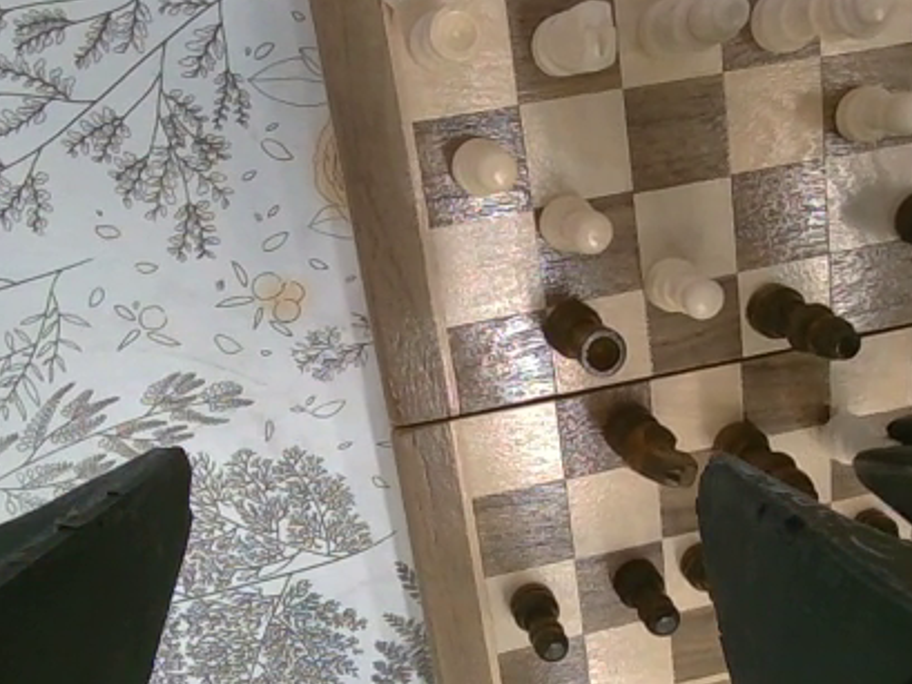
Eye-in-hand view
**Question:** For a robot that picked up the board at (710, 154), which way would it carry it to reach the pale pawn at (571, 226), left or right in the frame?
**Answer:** Left

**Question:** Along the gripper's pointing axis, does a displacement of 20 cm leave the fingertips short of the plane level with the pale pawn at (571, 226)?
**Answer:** No

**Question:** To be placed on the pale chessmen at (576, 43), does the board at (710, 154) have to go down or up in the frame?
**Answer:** Up

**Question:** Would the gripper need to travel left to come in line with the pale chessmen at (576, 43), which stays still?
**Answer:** No

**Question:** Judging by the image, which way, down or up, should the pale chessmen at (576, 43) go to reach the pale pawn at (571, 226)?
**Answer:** Down

